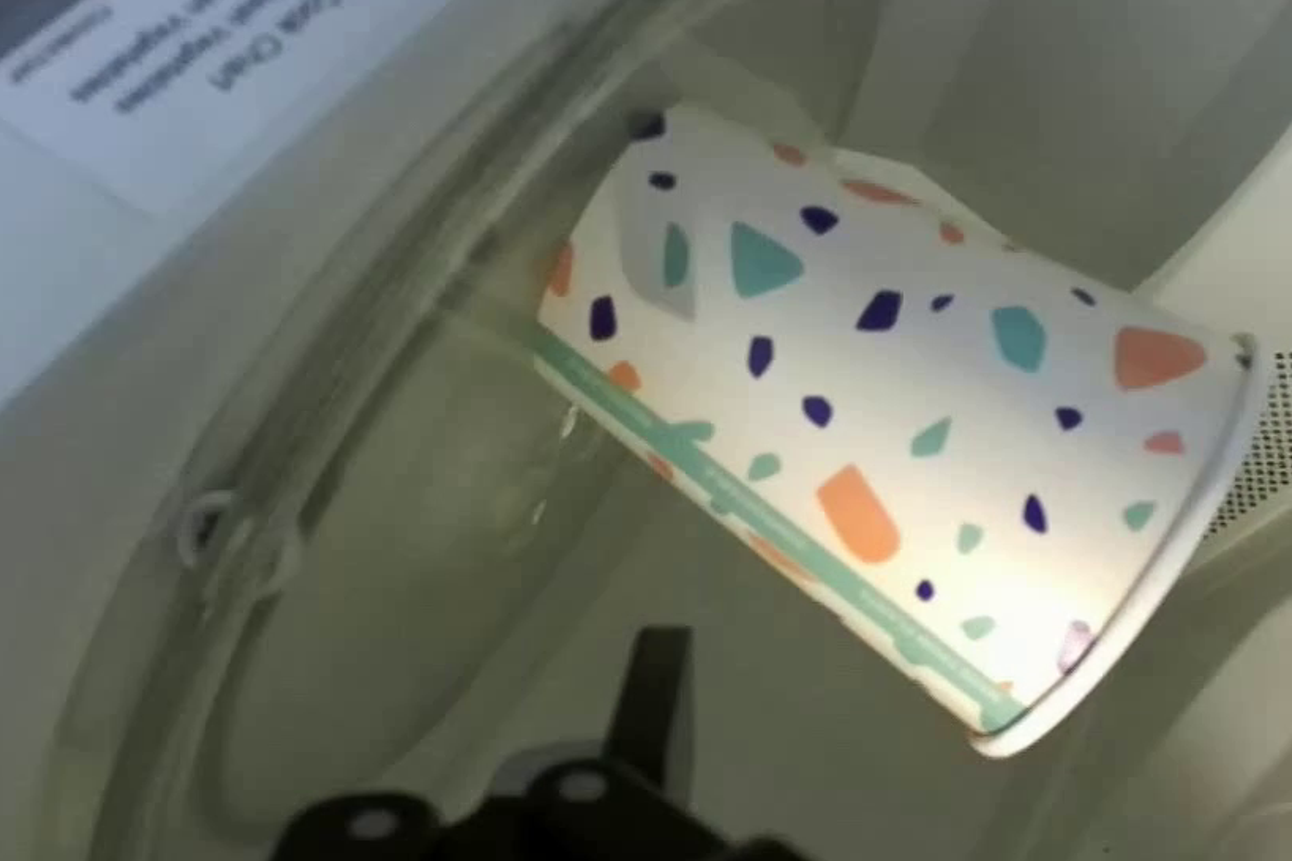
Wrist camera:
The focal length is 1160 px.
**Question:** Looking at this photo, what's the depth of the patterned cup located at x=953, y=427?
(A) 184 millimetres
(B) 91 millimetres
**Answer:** A

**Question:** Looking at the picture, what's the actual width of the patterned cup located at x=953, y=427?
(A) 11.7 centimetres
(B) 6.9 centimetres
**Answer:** B

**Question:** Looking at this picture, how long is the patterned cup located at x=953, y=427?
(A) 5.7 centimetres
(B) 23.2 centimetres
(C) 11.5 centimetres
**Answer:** C

